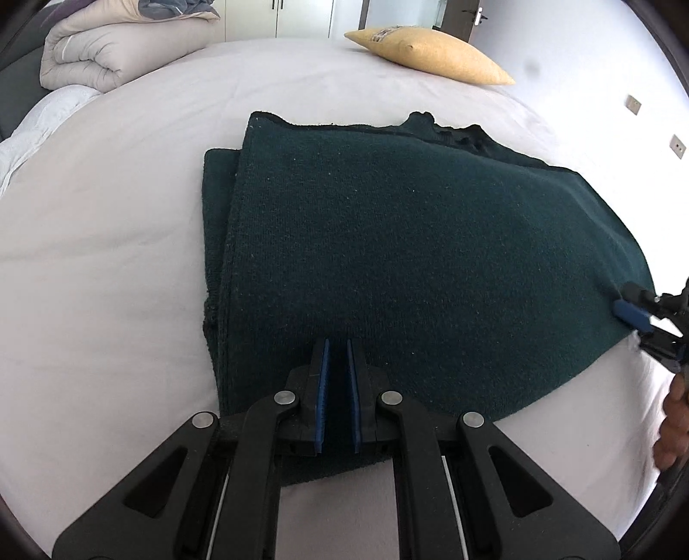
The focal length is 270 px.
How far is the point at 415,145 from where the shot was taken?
164 millimetres

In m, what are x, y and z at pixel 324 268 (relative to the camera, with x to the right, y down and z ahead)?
(-0.005, -0.005, 0.116)

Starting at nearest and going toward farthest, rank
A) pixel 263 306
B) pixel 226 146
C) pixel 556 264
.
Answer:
pixel 263 306 < pixel 556 264 < pixel 226 146

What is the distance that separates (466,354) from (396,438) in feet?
0.222

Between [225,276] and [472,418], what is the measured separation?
0.108m

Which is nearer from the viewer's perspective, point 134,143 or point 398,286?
point 398,286

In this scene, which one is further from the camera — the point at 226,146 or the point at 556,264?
the point at 226,146

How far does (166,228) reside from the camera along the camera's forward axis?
0.446ft

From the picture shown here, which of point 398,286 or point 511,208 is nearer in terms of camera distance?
point 398,286

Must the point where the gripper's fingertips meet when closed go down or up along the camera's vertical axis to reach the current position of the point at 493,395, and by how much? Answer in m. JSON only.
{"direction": "down", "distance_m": 0.022}

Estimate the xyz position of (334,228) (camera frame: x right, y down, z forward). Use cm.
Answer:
(-0.1, -2.5, 12.6)

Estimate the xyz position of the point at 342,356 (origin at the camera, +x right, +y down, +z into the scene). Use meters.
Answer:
(0.002, 0.030, 0.103)

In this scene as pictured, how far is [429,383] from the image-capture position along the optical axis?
0.342 ft

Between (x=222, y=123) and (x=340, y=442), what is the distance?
0.268 meters

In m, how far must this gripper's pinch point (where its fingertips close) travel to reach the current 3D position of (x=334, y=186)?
0.085

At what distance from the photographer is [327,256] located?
4.67 inches

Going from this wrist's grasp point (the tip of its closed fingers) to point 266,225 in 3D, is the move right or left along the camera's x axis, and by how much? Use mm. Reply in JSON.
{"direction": "left", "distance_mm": 33}

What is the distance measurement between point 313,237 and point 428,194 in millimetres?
74

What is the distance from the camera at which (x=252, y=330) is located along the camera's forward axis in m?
0.101

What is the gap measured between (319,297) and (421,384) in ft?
0.190

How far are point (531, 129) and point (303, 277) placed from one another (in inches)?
23.49

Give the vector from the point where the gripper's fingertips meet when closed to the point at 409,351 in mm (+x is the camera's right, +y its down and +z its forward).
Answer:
(31, -5, -23)

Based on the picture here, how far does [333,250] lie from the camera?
0.396 feet

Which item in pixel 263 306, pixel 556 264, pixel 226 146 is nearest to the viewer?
pixel 263 306

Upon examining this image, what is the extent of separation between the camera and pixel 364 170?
14.4 cm

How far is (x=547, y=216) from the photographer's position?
0.521 ft

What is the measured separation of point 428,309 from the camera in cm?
11.5
